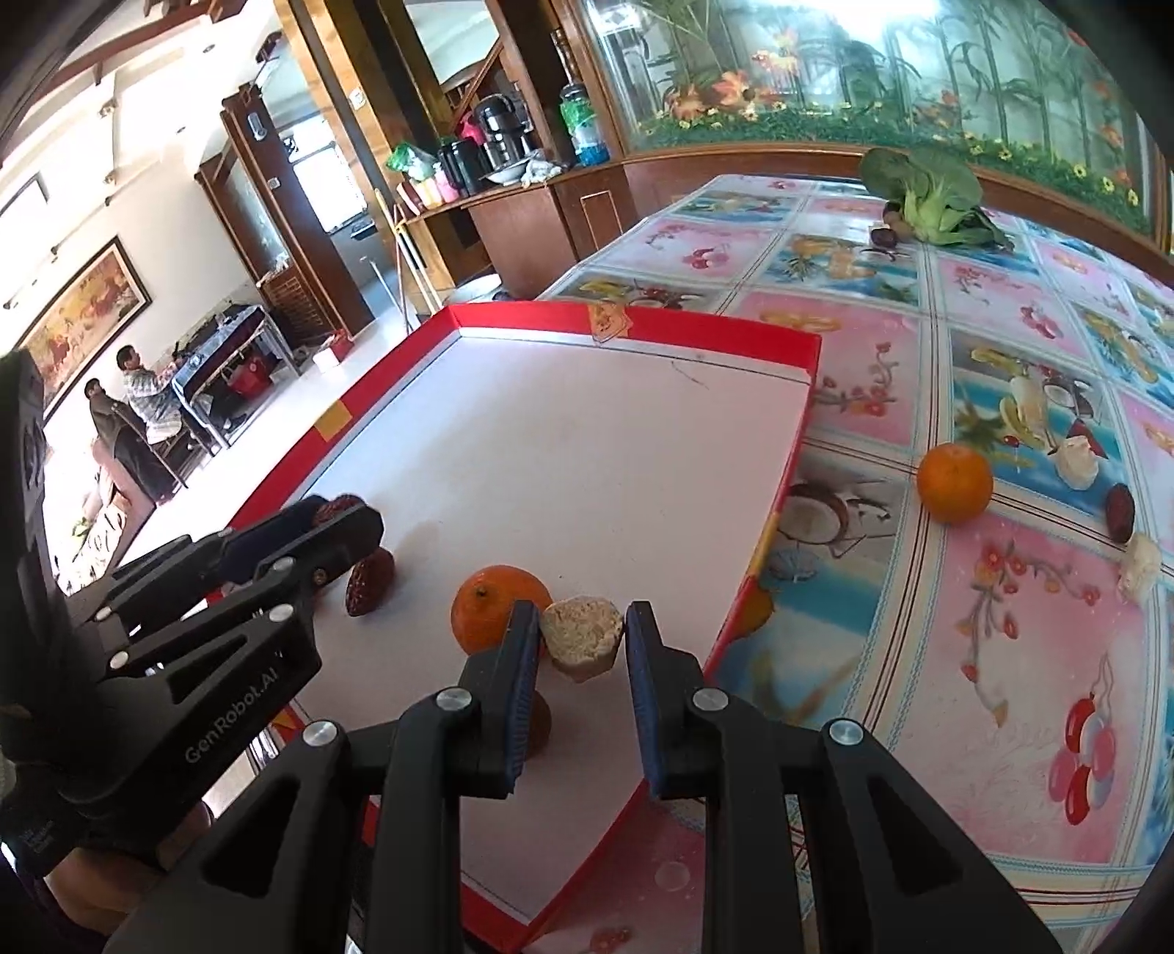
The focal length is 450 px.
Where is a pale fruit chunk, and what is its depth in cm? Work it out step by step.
Position in the image: (582, 635)
Opposite edges: (574, 597), (597, 676)
Apparent span = sqrt((597 - 574)^2 + (676 - 597)^2) = 82 px
True span ≈ 2.2 cm
Distance = focal length * true span / apparent span = 450 * 2.2 / 82 = 12.1 cm
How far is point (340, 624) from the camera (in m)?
0.17
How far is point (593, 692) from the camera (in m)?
0.13
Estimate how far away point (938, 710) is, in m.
0.09
